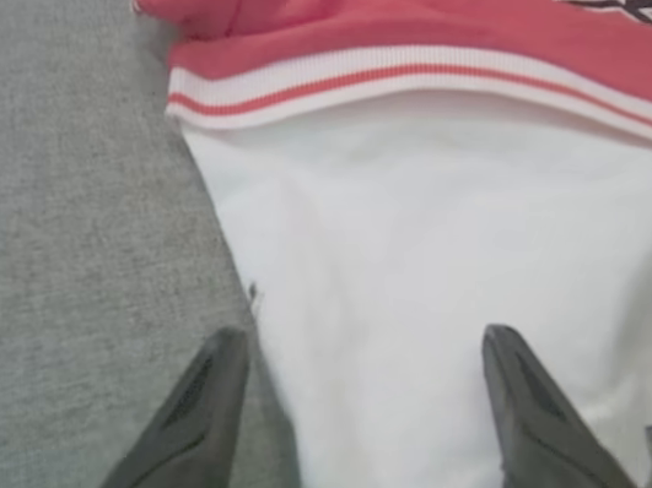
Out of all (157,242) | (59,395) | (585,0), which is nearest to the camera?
(59,395)

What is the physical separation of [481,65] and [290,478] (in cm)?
10.5

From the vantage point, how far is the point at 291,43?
154 mm

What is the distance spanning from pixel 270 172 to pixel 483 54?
2.38 inches

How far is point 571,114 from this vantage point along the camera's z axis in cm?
14.5

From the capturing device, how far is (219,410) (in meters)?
0.084

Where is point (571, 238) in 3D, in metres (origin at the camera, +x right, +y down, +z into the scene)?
(0.053, -0.001, 0.126)

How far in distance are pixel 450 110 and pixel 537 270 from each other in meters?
0.046

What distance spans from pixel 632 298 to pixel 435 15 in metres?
0.088

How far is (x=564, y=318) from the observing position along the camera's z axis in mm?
115

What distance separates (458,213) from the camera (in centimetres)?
13.4

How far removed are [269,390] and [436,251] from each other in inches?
1.80

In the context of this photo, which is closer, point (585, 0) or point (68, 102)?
point (68, 102)

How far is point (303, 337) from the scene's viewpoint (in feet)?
0.370

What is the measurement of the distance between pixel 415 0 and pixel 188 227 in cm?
10.0

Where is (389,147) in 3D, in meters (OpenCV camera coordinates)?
(0.015, -0.022, 0.143)

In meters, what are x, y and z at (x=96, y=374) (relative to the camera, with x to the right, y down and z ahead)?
(-0.041, 0.024, 0.109)

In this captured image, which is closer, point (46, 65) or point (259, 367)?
point (259, 367)

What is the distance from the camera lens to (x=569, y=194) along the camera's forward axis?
13.5 centimetres

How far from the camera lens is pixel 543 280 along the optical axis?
12.1cm

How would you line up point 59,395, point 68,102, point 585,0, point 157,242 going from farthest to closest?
1. point 585,0
2. point 68,102
3. point 157,242
4. point 59,395

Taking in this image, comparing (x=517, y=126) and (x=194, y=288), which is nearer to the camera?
(x=194, y=288)

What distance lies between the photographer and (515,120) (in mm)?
145
